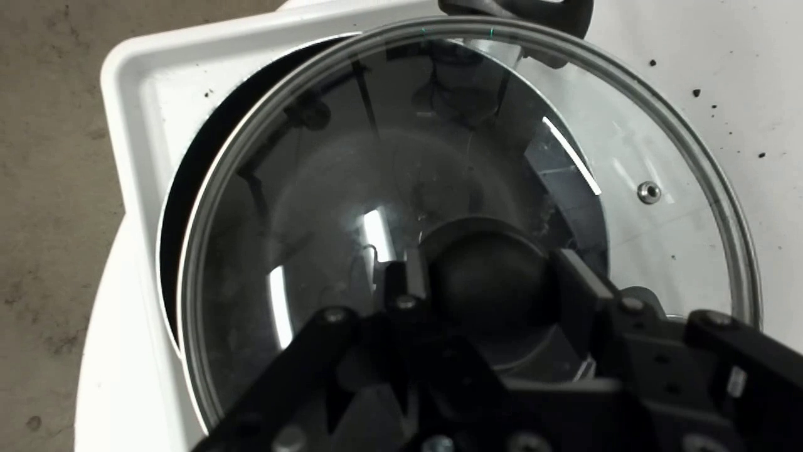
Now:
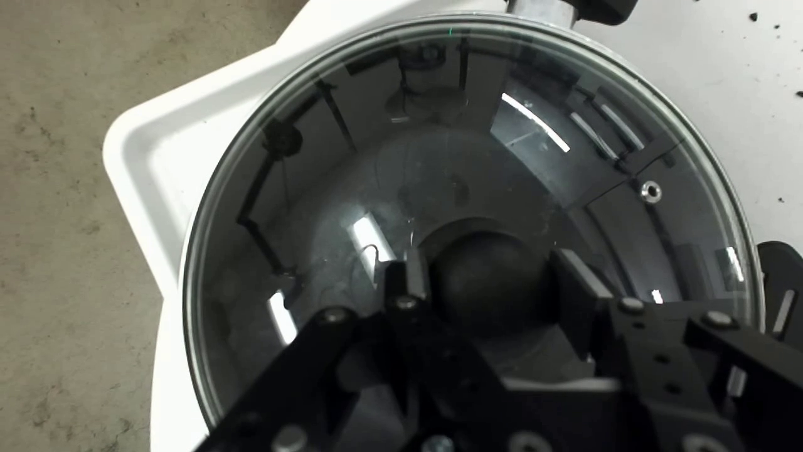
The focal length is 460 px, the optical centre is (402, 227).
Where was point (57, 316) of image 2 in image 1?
[47, 207]
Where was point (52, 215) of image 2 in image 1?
[63, 113]
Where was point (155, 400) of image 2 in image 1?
[100, 293]
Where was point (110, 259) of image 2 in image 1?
[108, 167]
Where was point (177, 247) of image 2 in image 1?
[147, 167]
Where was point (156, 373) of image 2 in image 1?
[106, 270]
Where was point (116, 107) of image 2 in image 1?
[147, 24]
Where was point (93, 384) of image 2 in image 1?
[67, 279]
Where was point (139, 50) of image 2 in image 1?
out of view
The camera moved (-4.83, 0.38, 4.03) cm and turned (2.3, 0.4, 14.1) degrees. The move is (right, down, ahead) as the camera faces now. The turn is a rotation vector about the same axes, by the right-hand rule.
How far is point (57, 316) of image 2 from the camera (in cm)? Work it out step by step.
Match in image 1: (47, 207)
Lens distortion: small
With the camera's turn undone = (47, 207) rotated by (-2.3, -0.4, -14.1) degrees = (49, 313)
Parallax in x = 49 − 57 = -8 px, too small to triangulate
Estimated depth ≈ 99.5 cm
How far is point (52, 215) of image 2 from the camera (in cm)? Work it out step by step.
Match in image 1: (63, 113)
Lens distortion: small
With the camera's turn undone = (63, 113) rotated by (-2.3, -0.4, -14.1) degrees = (45, 218)
Parallax in x = 45 − 52 = -7 px, too small to triangulate
Estimated depth ≈ 100.9 cm
